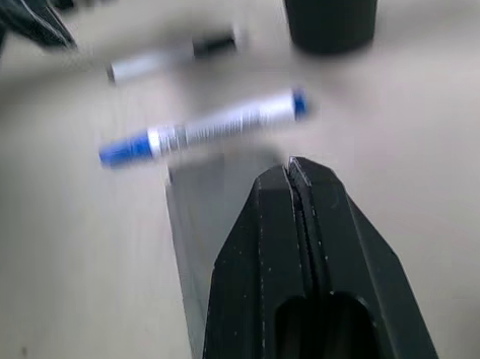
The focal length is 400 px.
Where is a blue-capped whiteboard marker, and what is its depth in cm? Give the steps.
Location: (284, 108)
Endpoints: (101, 157), (307, 102)
Apparent size = √((307 − 101)² + (157 − 102)²) = 213 px
Real size ≈ 12.3 cm
Depth = focal length × real size ÷ apparent size = 400 × 12.3 ÷ 213 = 23.1 cm
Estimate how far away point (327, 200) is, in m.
0.072
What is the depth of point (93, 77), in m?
0.308
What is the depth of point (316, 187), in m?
0.075
